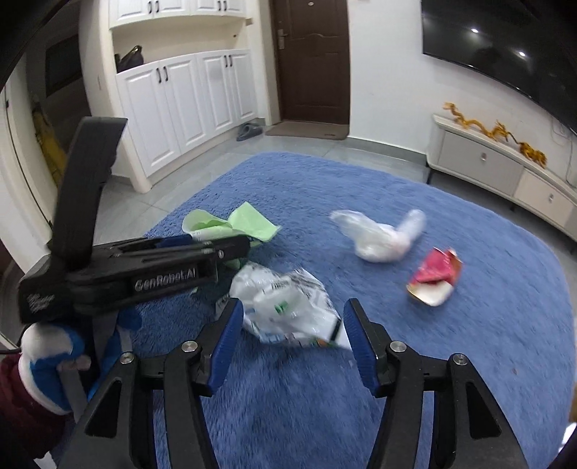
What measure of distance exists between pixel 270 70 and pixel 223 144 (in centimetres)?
100.8

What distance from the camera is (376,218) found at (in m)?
0.24

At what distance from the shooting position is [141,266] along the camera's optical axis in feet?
0.29

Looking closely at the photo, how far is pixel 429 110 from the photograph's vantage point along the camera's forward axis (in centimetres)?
106.4

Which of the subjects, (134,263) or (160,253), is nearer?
(134,263)

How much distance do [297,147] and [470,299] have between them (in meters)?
1.72

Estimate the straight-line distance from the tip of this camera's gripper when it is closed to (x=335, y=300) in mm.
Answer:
56

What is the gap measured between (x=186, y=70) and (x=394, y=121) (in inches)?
65.03

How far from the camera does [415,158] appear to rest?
1359 mm

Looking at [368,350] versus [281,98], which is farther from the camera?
[281,98]

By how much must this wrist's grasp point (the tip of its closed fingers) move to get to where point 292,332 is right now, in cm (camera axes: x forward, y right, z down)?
(0.4, -0.1, 1.9)

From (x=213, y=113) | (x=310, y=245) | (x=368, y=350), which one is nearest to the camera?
(x=368, y=350)

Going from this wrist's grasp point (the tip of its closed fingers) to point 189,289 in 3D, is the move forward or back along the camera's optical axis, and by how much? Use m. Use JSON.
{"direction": "back", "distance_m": 0.019}

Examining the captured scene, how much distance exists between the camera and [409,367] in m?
0.06

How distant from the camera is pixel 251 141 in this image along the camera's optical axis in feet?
6.15

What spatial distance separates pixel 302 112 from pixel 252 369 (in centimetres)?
256.1

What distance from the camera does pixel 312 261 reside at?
20.4 centimetres

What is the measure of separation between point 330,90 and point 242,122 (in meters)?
0.98

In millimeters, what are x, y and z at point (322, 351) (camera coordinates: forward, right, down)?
(145, 21, 75)

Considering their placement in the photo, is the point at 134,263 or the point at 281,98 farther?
the point at 281,98

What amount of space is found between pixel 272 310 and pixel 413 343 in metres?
0.11

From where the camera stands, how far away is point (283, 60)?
1.79 meters

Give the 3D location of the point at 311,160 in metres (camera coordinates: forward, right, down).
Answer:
(0.350, 0.030, -0.140)

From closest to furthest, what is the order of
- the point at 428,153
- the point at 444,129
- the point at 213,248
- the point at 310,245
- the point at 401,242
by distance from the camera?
the point at 213,248 → the point at 401,242 → the point at 310,245 → the point at 444,129 → the point at 428,153

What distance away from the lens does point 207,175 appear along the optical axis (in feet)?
4.78

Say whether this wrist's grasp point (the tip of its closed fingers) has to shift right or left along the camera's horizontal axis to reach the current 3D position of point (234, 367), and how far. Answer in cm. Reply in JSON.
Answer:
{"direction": "left", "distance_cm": 4.3}

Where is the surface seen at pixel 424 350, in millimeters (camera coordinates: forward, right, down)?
(133, 99, 79)
